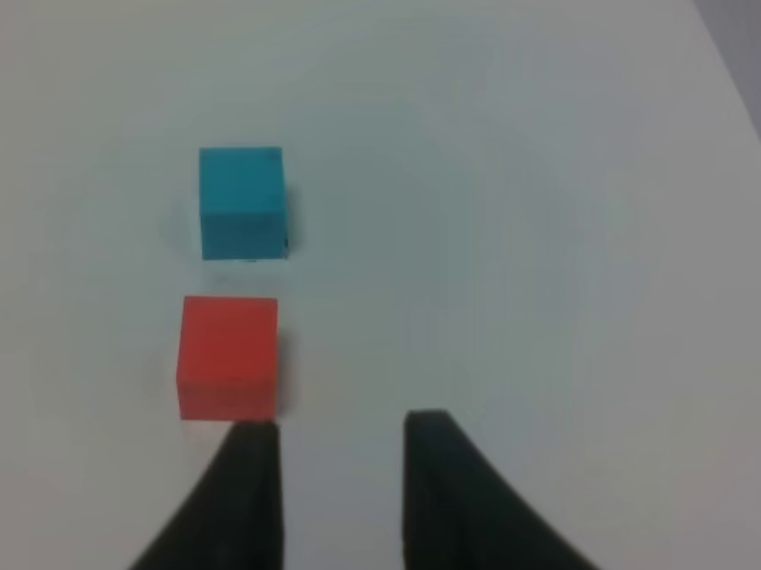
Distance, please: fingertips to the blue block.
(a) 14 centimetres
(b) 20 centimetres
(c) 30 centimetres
c
